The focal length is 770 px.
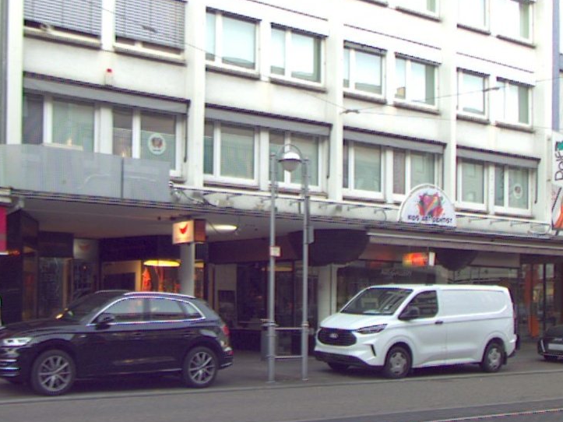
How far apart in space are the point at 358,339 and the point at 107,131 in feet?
24.1

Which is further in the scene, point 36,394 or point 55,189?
point 55,189

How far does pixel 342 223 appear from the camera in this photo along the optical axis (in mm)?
20470

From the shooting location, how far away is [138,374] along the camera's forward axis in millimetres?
14216

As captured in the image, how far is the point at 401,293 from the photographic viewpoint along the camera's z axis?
1675cm

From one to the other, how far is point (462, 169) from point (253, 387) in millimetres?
14481

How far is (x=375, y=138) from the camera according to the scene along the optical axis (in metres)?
23.0

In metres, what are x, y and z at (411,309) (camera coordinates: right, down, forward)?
(2.74, 2.04, 16.71)

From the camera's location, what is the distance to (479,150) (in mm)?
25381

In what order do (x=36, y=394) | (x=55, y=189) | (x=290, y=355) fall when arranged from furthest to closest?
(x=290, y=355) > (x=55, y=189) > (x=36, y=394)

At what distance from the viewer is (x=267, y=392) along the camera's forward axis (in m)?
12.4

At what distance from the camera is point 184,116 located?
18.7 m

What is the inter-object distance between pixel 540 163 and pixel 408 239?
8247 mm

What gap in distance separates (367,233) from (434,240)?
2350 mm

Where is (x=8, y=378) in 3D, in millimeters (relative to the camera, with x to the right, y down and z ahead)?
(-4808, 2823, 12894)

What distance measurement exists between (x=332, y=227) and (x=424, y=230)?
2.50 meters

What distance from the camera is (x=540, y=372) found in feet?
55.4

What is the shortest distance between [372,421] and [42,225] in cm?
1407

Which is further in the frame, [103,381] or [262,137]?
[262,137]

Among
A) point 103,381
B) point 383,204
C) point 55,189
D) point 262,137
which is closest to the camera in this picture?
point 103,381

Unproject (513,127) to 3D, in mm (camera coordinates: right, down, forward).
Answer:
(7513, -2588, 26673)

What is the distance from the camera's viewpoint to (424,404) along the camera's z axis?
10.3 m

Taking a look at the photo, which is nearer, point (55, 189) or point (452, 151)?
point (55, 189)
